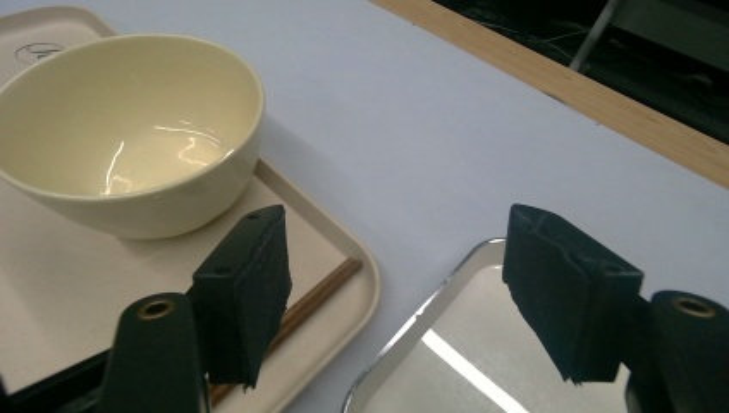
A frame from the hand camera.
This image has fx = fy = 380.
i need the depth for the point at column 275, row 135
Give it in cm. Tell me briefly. The distance between the lens and the point at column 275, row 135 is 26.9 centimeters.
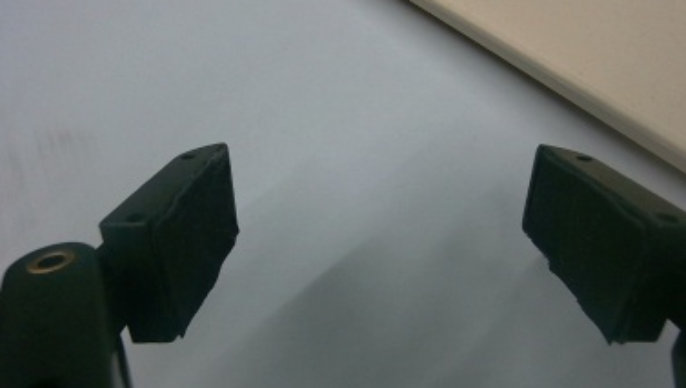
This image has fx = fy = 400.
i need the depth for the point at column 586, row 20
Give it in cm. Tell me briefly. The distance between the lens and the point at column 586, row 20 is 14.4 centimeters.
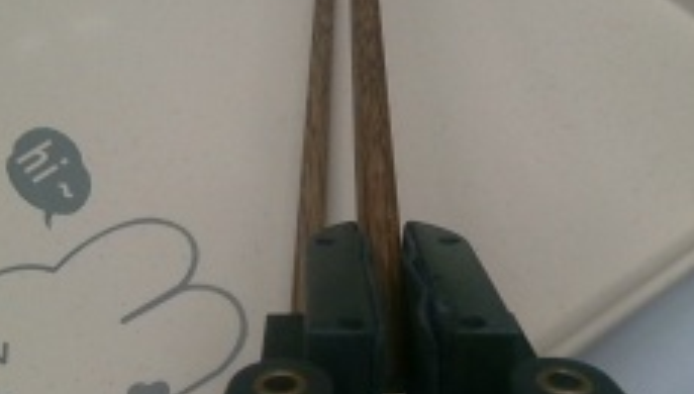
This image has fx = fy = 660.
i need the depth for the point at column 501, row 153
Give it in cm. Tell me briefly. The distance between the lens and the point at column 501, row 153 is 16.7 centimeters.
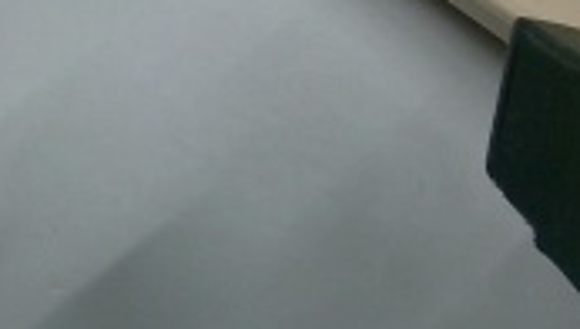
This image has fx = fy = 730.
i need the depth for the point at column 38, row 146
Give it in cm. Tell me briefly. The distance between the lens and the point at column 38, row 146 is 13.3 centimeters.
